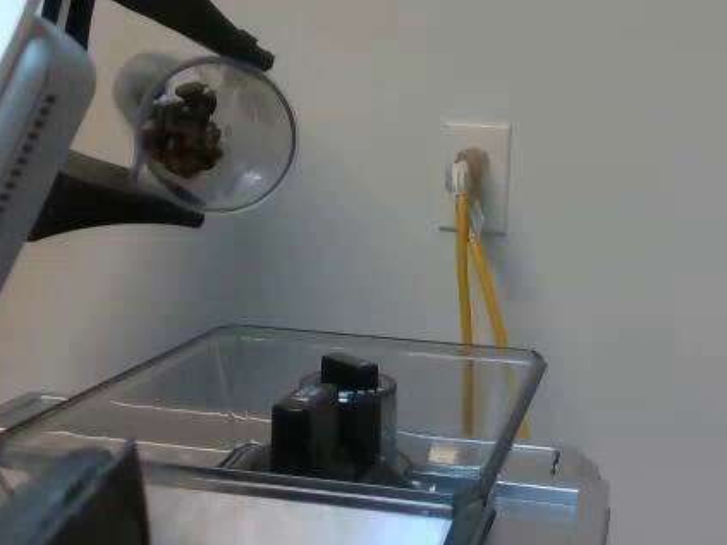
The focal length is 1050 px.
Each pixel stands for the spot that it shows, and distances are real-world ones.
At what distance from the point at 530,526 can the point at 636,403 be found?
0.802 m

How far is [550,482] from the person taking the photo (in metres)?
0.422

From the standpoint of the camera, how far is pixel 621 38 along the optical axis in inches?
43.14

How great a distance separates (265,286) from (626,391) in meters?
0.431

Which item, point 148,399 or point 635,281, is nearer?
point 148,399

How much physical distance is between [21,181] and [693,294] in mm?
973

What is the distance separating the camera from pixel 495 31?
3.683ft

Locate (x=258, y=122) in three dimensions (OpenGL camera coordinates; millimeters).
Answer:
(-37, 53, -375)

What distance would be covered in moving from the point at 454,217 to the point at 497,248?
6.1cm

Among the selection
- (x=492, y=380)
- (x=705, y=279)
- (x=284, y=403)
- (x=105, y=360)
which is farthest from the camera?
(x=105, y=360)

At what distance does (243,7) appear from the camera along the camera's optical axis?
1188mm

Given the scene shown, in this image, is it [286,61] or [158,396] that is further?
[286,61]

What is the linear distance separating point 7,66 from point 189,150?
0.431 feet

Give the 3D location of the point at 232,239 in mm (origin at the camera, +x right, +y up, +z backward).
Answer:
(-152, 38, -1240)

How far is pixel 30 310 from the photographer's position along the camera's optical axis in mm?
1331

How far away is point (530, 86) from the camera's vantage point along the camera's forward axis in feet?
3.689

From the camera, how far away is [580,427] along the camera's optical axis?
117.4 cm

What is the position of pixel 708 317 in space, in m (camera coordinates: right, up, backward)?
(0.374, -0.049, -1.117)

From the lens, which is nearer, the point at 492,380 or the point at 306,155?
the point at 492,380

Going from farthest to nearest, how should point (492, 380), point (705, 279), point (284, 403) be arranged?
1. point (705, 279)
2. point (492, 380)
3. point (284, 403)

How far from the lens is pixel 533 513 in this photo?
0.403 m

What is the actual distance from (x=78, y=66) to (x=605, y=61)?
933 mm

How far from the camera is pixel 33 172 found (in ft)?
0.823
